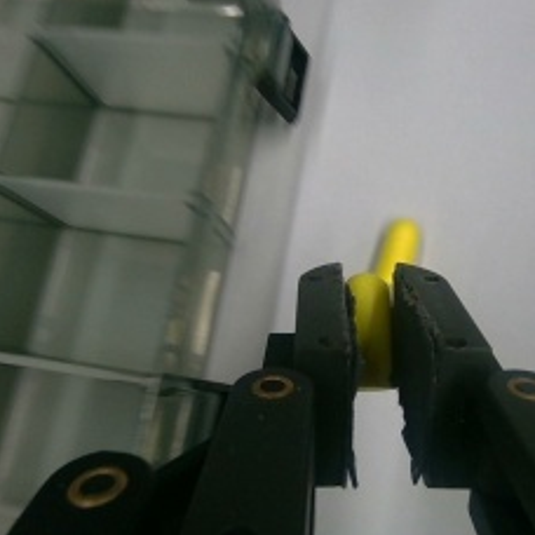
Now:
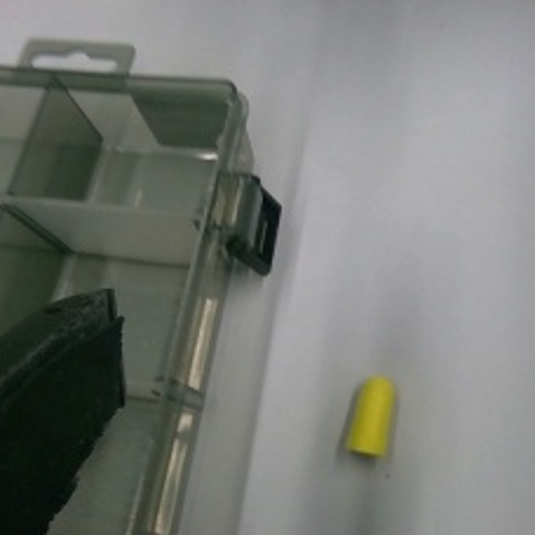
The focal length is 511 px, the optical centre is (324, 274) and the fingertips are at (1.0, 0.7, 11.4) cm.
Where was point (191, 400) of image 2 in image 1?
[223, 229]
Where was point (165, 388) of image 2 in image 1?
[199, 203]
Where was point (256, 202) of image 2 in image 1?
[286, 44]
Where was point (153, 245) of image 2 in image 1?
[184, 90]
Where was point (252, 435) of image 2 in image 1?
[280, 276]
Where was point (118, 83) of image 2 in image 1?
out of view
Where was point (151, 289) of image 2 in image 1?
[179, 152]
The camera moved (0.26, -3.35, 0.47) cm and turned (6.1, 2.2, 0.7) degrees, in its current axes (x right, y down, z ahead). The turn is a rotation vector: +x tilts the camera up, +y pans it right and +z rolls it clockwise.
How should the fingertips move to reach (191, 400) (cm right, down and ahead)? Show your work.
Match in image 1: (223, 229)
Lens distortion: small
Corrected for the turn = (223, 229) rotated by (-6.1, -2.2, -0.7) degrees = (203, 285)
Parallax in y = 285 - 400 = -115 px
Pixels from centre = 285 - 274 = 11 px
Depth = (focal length · move down - pixels from centre · move ahead) / parallax = (511 · (-3.35) - 11 · 0.47) / (-115) = (-1711.85 - 5.17) / (-115) = -1717.02 / (-115) = 14.9 cm
Right of the camera = (x - centre x) · depth / focal length = (191 - 324) · 14.9 / 511 = -3.9 cm
Down from the camera = (y - centre y) · depth / focal length = (400 - 274) · 14.9 / 511 = 3.7 cm
Offset = (right, down, depth) - fingertips = (-3.9, 3.7, 14.9) - (1.0, 0.7, 11.4) = (-4.9, 3.0, 3.5) cm
Would closing now pinch that exact spot? no
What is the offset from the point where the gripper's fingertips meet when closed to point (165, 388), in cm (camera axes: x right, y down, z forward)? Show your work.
Match in image 1: (199, 203)
Lens distortion: small
Corrected for the turn = (199, 203) rotated by (-6.1, -2.2, -0.7) degrees = (179, 259)
Parallax in y = 259 - 388 = -129 px
Pixels from centre = 259 - 274 = -15 px
Depth = (focal length · move down - pixels from centre · move ahead) / parallax = (511 · (-3.35) - (-15) · 0.47) / (-129) = (-1711.85 - (-7.05)) / (-129) = -1704.8 / (-129) = 13.2 cm
Right of the camera = (x - centre x) · depth / focal length = (165 - 324) · 13.2 / 511 = -4.1 cm
Down from the camera = (y - centre y) · depth / focal length = (388 - 274) · 13.2 / 511 = 2.9 cm
Offset = (right, down, depth) - fingertips = (-4.1, 2.9, 13.2) - (1.0, 0.7, 11.4) = (-5.1, 2.2, 1.8) cm
Would closing now pinch that exact spot? no
